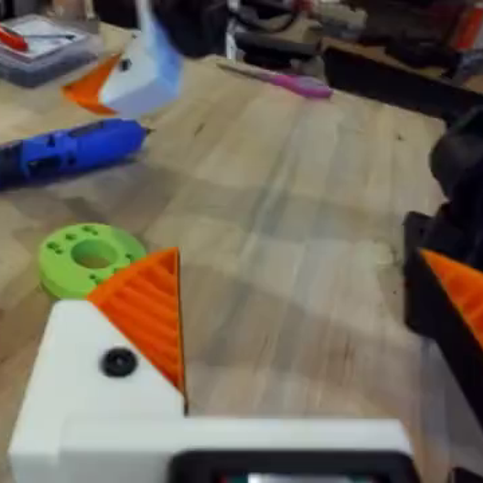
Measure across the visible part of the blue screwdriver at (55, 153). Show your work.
Physical size ≈ 4.5 cm
Opposite edges: (51, 132), (61, 175)
Apparent size = √((61 − 51)² + (175 − 132)²) = 44 px
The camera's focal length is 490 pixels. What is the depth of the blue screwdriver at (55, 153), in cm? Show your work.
Depth = focal length × physical size ÷ apparent size = 490 × 4.5 ÷ 44 = 50.1 cm
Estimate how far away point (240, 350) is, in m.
0.37
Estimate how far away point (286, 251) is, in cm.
48.4
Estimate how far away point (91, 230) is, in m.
0.43
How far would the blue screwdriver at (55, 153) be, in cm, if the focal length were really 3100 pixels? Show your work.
Depth = focal length × physical size ÷ apparent size = 3100 × 4.5 ÷ 44 = 317.0 cm
